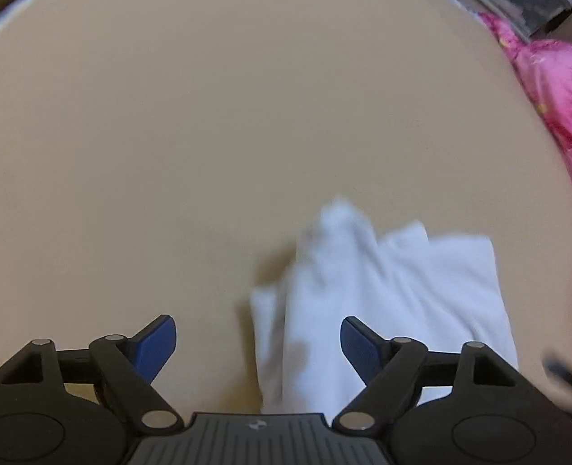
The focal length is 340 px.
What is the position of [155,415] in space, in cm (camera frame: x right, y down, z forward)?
(-2.7, 3.9, 5.9)

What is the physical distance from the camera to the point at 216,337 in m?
0.224

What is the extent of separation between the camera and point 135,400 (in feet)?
0.207

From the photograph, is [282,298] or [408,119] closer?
[282,298]

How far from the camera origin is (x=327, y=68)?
1.307 ft

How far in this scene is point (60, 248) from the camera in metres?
0.197

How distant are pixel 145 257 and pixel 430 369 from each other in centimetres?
19.8

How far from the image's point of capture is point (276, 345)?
22.3 cm

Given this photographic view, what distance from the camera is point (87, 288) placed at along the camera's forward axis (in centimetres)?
19.7

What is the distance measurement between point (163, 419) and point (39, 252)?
200mm

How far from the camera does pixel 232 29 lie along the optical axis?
36.2 centimetres

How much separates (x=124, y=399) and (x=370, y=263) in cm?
23.2

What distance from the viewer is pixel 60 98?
0.779 feet

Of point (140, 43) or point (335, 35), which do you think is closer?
point (140, 43)

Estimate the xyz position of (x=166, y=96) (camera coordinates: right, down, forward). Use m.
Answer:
(-0.110, -0.129, 0.283)

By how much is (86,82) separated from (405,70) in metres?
0.477

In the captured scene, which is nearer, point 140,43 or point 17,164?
point 17,164

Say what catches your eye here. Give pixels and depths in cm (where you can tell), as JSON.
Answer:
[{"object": "round beige table", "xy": [179, 129], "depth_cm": 27.5}, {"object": "small white garment", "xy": [387, 295]}]
